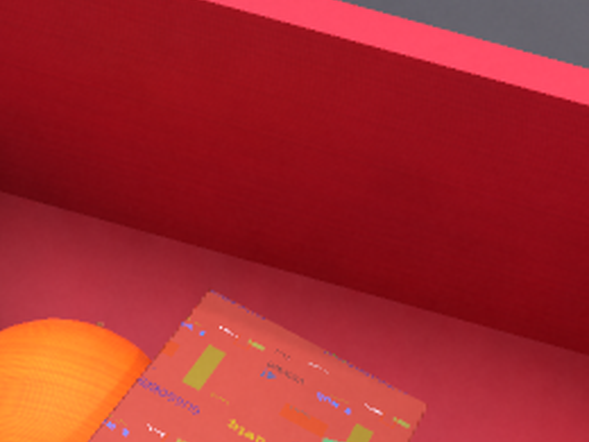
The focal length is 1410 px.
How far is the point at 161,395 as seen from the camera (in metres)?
0.42

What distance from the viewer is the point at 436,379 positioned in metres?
0.53

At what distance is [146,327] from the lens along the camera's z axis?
53.0cm

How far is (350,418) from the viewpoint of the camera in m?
0.43

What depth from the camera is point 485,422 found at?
0.52 m
